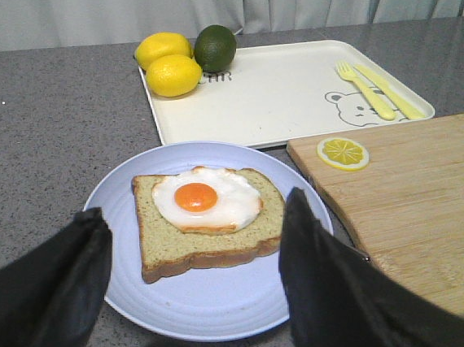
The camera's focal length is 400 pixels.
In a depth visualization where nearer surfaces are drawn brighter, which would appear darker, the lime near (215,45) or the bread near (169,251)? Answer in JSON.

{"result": "the lime"}

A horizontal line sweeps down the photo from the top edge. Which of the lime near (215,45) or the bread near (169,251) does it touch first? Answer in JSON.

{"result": "the lime"}

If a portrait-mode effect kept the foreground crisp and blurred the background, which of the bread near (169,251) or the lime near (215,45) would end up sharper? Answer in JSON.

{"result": "the bread"}

